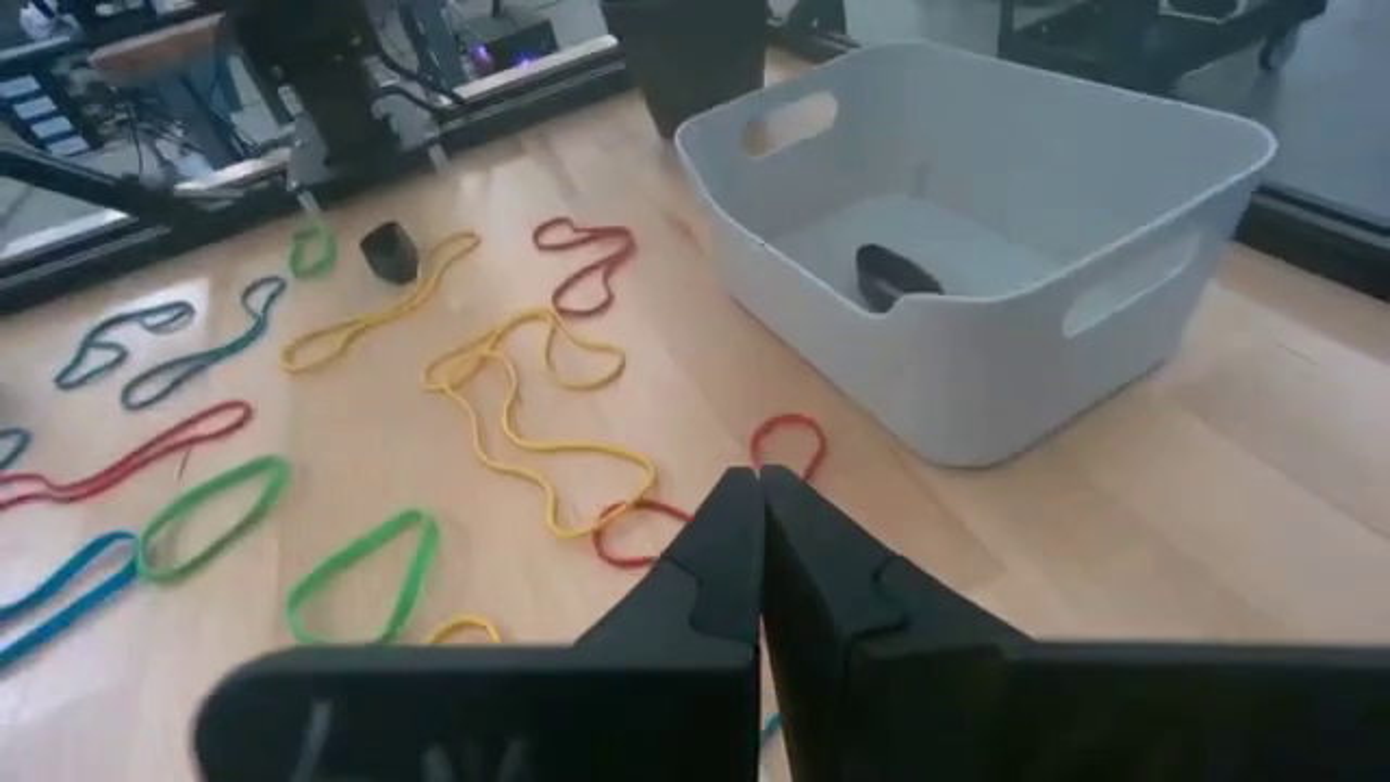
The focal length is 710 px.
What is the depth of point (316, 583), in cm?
27.2
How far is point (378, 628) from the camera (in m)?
0.25
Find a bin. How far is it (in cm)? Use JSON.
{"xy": [980, 218], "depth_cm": 35.3}
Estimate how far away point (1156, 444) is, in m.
0.24
